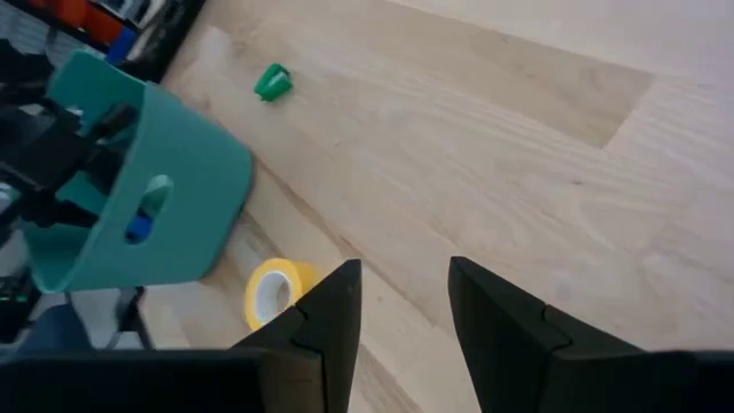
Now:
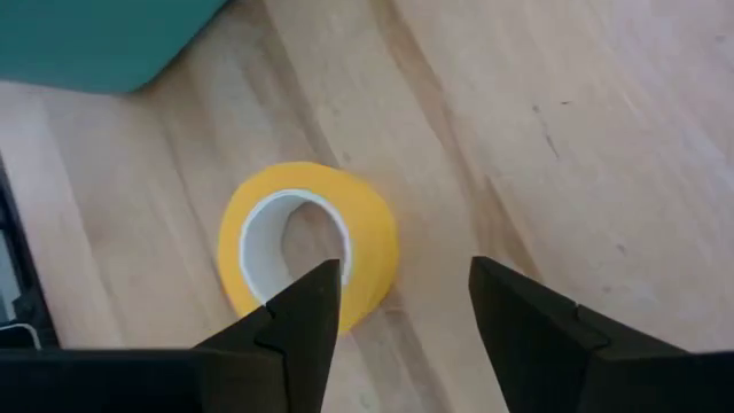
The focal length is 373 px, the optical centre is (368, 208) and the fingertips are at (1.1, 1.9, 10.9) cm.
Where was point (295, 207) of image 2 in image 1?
[279, 285]
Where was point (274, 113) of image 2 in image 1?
[262, 253]
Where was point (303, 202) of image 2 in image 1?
[281, 281]
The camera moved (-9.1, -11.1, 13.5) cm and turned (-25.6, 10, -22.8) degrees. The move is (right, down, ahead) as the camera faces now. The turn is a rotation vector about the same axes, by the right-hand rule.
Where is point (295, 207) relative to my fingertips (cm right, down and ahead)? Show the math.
In image 1: (279, 285)
Lens distortion: small
Corrected for the turn = (279, 285) rotated by (25.6, -10, 22.8) degrees = (212, 60)
Parallax in y = 60 - 207 = -147 px
Pixels from centre = 60 - 208 = -148 px
Depth = (focal length × move down - pixels from centre × move ahead) / parallax = (373 × (-11.1) - (-148) × 13.5) / (-147) = (-4140.3 - (-1998)) / (-147) = -2142.3 / (-147) = 14.6 cm
Right of the camera = (x - centre x) × depth / focal length = (295 - 368) × 14.6 / 373 = -2.9 cm
Down from the camera = (y - centre y) × depth / focal length = (207 - 208) × 14.6 / 373 = 0.0 cm
From the fingertips = (right, down, depth) - fingertips = (-2.9, 0.0, 14.6) - (1.1, 1.9, 10.9) = (-4.0, -1.9, 3.7) cm
Between the fingers? no
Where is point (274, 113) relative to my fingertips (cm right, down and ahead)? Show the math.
In image 1: (262, 253)
Lens distortion: small
Corrected for the turn = (262, 253) rotated by (25.6, -10, 22.8) degrees = (202, 15)
Parallax in y = 15 - 113 = -98 px
Pixels from centre = 15 - 208 = -193 px
Depth = (focal length × move down - pixels from centre × move ahead) / parallax = (373 × (-11.1) - (-193) × 13.5) / (-98) = (-4140.3 - (-2605.5)) / (-98) = -1534.8 / (-98) = 15.7 cm
Right of the camera = (x - centre x) × depth / focal length = (274 - 368) × 15.7 / 373 = -4.0 cm
Down from the camera = (y - centre y) × depth / focal length = (113 - 208) × 15.7 / 373 = -4.0 cm
From the fingertips = (right, down, depth) - fingertips = (-4.0, -4.0, 15.7) - (1.1, 1.9, 10.9) = (-5.1, -5.9, 4.8) cm
Between the fingers? no
